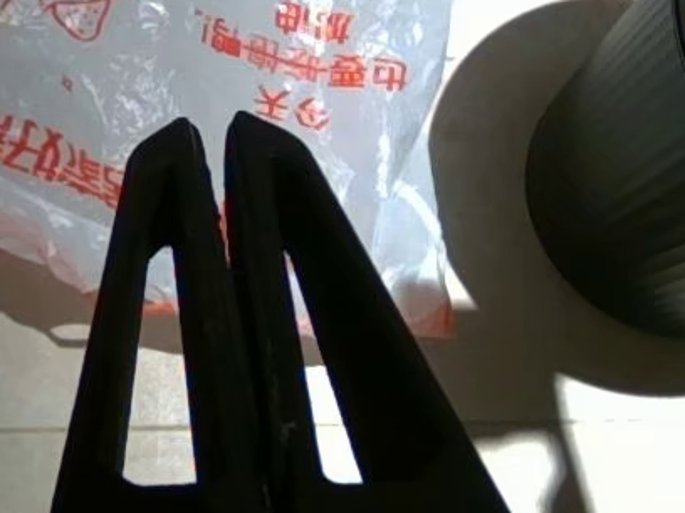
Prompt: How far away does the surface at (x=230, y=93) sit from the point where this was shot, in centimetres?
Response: Looks like 67.9 cm.

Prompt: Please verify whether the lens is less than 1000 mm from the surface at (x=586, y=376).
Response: Yep.

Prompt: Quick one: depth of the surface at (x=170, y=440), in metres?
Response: Approximately 0.735 m.

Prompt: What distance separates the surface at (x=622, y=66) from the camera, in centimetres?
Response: 62.2 cm.

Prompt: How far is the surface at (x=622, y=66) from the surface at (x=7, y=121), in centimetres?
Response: That's roughly 32.9 cm.

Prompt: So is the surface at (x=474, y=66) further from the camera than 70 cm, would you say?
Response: Yep.

